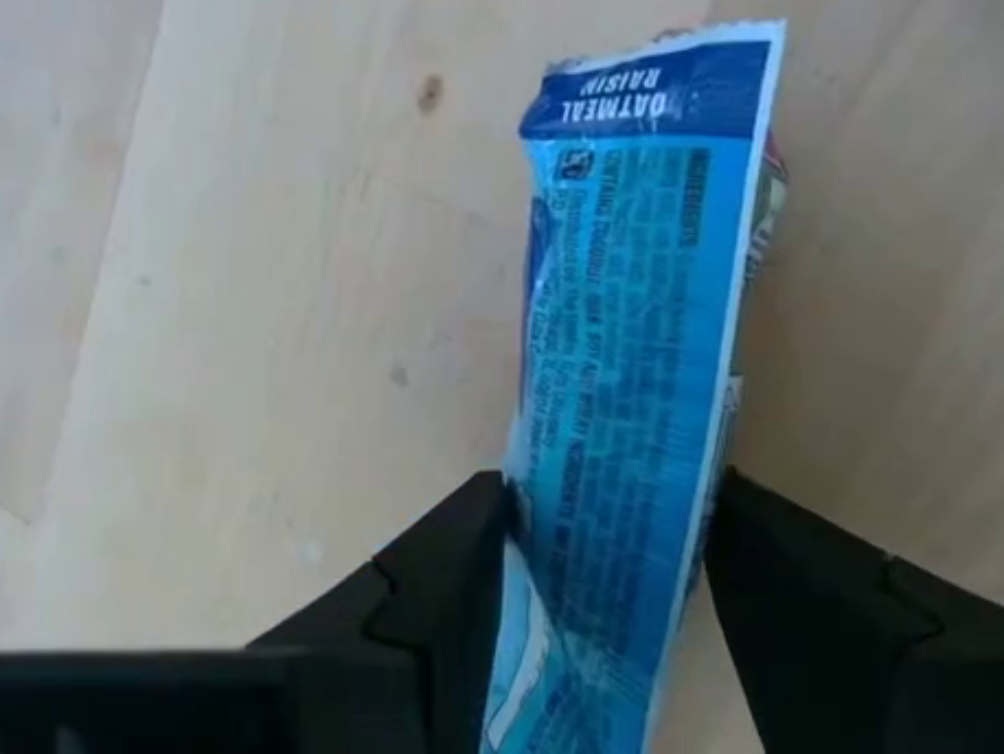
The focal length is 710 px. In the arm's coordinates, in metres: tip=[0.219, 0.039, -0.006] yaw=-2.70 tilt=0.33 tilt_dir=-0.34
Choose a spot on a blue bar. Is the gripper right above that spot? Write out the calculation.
Blue bar: pixel (625, 360)
Going straight down, the gripper lands at: (597, 491)
Error right in the image ≈ 0.006 m
Error up in the image ≈ 0.023 m
Image right, in the arm's axes = (cos(yaw), sin(yaw)) = (cos(-2.70), sin(-2.70)) = (-0.904, -0.427)
Image up, in the arm's axes = (-sin(yaw), cos(yaw)) = (0.427, -0.904)
Move = error right · image right + error up · image up = 0.006 · (-0.904, -0.427) + 0.023 · (0.427, -0.904) = (0.004, -0.023) m
New position = tip + move = (0.219, 0.039) + (0.004, -0.023) = (0.223, 0.016) m
Length of the move = √(0.004² + (-0.023)²) = 0.023 m
Lined up (within 0.02 m)? 0.023 ≥ 0.02, so no
